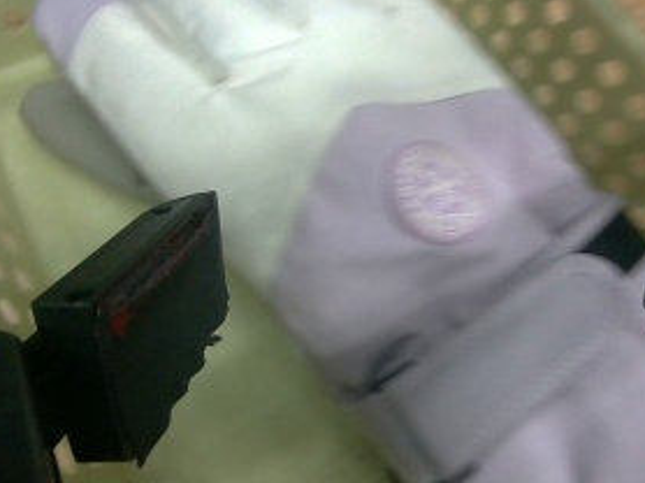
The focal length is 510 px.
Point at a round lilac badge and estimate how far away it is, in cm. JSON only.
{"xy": [437, 191], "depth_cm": 12.8}
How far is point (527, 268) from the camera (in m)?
0.13
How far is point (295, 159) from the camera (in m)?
0.13
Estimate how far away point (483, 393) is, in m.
0.11
